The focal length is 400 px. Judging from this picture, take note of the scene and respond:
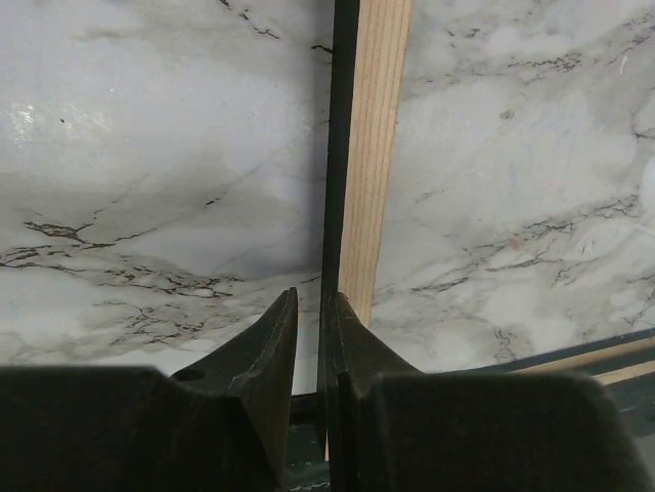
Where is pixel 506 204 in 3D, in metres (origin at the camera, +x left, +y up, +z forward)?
(-0.078, 0.021, 0.177)

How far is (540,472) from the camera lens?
0.094 ft

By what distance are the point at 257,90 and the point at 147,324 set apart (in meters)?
0.099

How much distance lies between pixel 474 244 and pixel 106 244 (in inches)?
5.96

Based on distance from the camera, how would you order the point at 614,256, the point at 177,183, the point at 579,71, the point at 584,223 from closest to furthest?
the point at 177,183 → the point at 579,71 → the point at 584,223 → the point at 614,256

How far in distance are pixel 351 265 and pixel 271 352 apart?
7.4cm

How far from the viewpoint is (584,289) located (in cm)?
23.3

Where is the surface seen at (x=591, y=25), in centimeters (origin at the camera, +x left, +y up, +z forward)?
(-9.3, 8.1, 14.2)

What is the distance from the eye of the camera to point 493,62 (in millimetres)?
139

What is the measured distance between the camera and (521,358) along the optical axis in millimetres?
255

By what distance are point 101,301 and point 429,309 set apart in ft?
0.476

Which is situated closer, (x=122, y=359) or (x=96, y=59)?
(x=96, y=59)

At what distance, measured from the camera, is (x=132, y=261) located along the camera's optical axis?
14.1 centimetres

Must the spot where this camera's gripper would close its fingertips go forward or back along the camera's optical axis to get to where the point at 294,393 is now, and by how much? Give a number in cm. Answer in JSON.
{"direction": "forward", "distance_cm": 5.9}

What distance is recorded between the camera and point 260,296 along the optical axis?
0.166 m

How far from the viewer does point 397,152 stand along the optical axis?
14.7 cm

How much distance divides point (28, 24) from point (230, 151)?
58 millimetres

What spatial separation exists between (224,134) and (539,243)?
0.159 m

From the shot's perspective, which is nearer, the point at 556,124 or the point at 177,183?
the point at 177,183

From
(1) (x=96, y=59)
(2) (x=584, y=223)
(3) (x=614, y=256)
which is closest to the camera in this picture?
(1) (x=96, y=59)

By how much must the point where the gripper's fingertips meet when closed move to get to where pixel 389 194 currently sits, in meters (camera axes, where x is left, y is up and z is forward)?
(-0.029, 0.041, 0.007)

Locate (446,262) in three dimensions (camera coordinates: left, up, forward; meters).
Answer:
(-0.054, -0.006, 0.187)

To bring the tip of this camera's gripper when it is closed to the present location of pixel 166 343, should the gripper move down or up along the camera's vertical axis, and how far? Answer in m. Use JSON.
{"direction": "down", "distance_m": 0.020}

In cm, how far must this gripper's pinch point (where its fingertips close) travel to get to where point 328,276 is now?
1.8

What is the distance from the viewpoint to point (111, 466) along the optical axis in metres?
0.029

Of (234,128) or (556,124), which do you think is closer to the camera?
(234,128)

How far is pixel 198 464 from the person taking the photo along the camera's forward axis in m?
0.044
